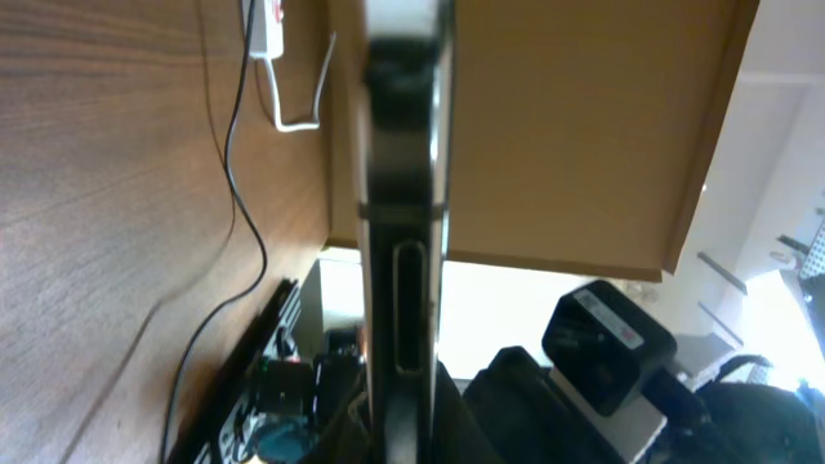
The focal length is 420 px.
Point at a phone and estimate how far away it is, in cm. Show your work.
Position in the image: (406, 193)
Edge pixels: (361, 230), (444, 232)
Apparent size = sqrt((444 - 361)^2 + (232 - 230)^2) = 83 px
Physical size: about 1.1 cm
Depth = focal length * physical size / apparent size = 420 * 1.1 / 83 = 5.6 cm
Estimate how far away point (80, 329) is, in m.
0.254
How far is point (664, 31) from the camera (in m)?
0.755
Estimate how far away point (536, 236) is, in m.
0.932
